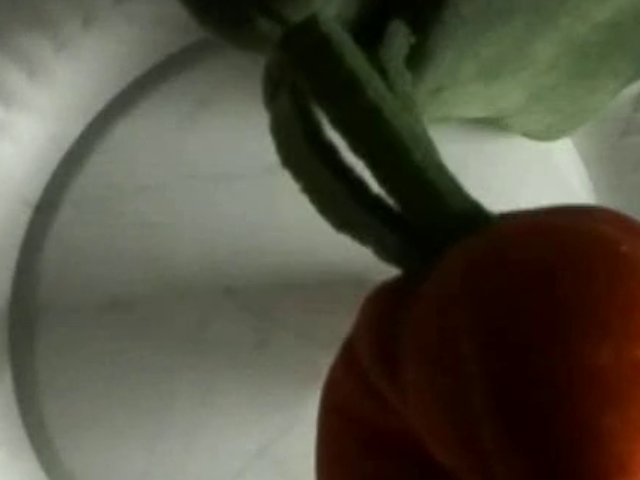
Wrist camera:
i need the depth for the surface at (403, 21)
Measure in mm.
188 mm
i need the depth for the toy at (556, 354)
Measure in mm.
122 mm
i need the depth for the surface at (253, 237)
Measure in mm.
236 mm
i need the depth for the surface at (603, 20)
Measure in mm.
196 mm
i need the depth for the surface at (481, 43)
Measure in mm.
190 mm
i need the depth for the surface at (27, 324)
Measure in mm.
226 mm
